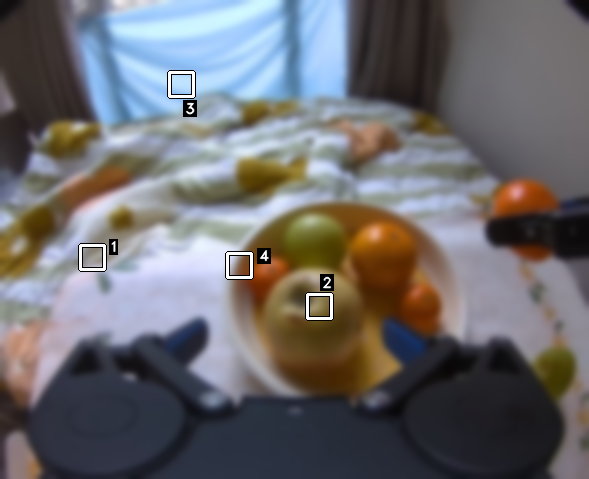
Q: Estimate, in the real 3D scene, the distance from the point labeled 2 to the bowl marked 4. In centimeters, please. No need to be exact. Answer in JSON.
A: {"estimate_cm": 9}
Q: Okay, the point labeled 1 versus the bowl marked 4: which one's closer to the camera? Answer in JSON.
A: {"estimate": "bowl marked 4"}
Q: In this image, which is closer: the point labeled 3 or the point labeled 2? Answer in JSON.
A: {"estimate": "point labeled 2"}
